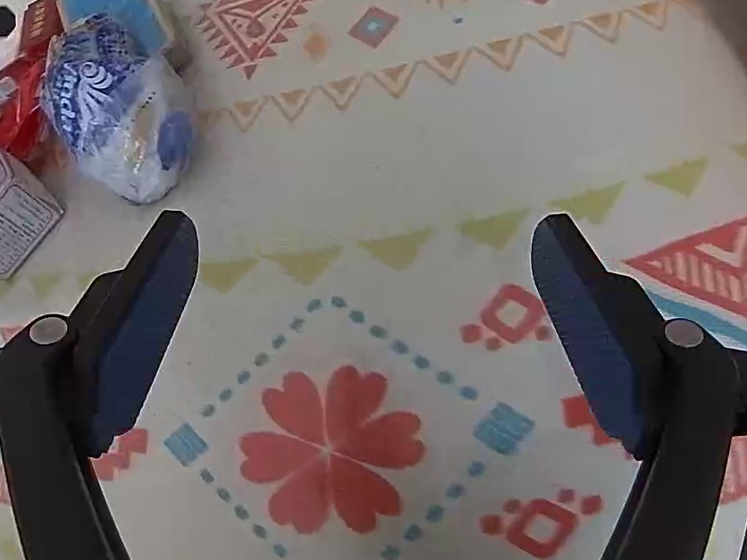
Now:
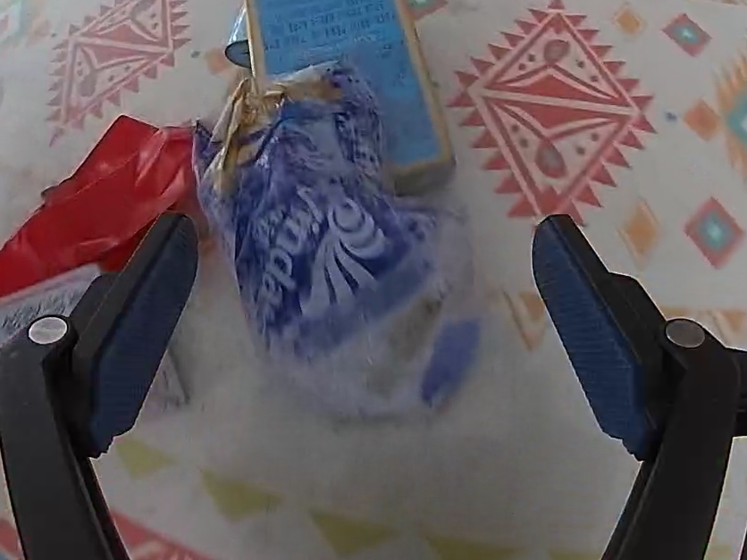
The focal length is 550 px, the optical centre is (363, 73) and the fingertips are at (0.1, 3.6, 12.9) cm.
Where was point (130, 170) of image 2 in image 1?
[12, 122]
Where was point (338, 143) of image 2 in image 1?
[97, 48]
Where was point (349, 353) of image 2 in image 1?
[111, 144]
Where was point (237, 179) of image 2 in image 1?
[48, 82]
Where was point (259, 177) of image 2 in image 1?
[50, 71]
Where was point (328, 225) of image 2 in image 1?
[80, 77]
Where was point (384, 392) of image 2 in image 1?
[137, 164]
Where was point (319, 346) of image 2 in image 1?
[94, 144]
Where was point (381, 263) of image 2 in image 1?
[111, 88]
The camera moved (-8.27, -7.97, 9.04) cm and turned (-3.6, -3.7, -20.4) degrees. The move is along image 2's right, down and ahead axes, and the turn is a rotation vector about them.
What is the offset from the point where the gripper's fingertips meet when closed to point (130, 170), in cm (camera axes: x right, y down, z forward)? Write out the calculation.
In image 1: (12, 122)
Lens distortion: too large to triangulate
Depth: about 15.7 cm
Right of the camera: about -7.2 cm
Down from the camera: about 3.0 cm
Offset = (right, down, depth) - fingertips = (-7.2, 3.0, 15.7) - (0.1, 3.6, 12.9) = (-7.3, -0.6, 2.8) cm
Between the fingers? no
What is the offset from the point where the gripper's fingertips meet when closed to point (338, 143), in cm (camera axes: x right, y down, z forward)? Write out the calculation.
In image 1: (97, 48)
Lens distortion: too large to triangulate
Depth: about 12.9 cm
Right of the camera = (x - centre x) * depth / focal length = (338 - 363) * 12.9 / 550 = -0.6 cm
Down from the camera = (y - centre y) * depth / focal length = (143 - 73) * 12.9 / 550 = 1.6 cm
Offset = (right, down, depth) - fingertips = (-0.6, 1.6, 12.9) - (0.1, 3.6, 12.9) = (-0.7, -2.0, 0.0) cm
Between the fingers? no
